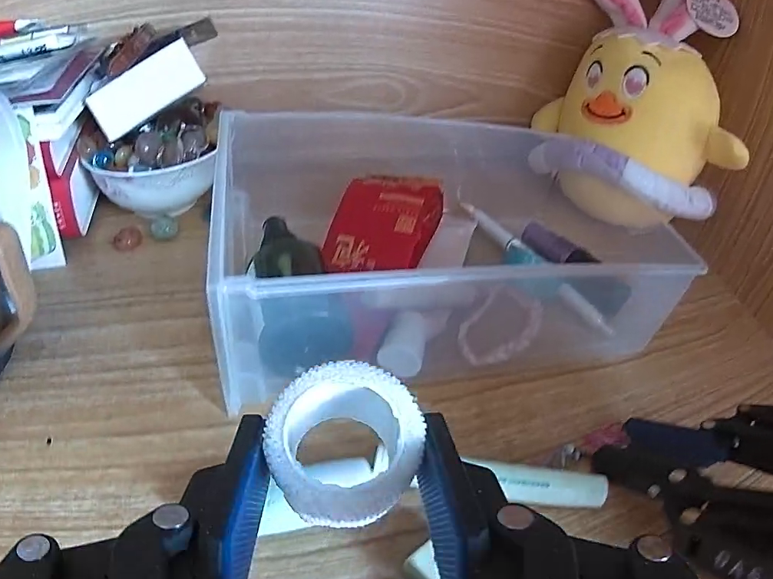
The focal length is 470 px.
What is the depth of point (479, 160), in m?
0.320
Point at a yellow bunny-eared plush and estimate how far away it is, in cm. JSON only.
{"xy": [645, 99], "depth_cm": 28.0}
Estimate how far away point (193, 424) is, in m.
0.202
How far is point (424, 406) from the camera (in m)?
0.222
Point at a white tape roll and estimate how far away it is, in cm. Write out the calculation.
Location: (346, 389)
Edge pixels: (277, 483), (415, 402)
Apparent size = sqrt((415 - 277)**2 + (483 - 402)**2) = 160 px
Physical size ~ 4.1 cm
Depth = focal length * physical size / apparent size = 470 * 4.1 / 160 = 12.0 cm
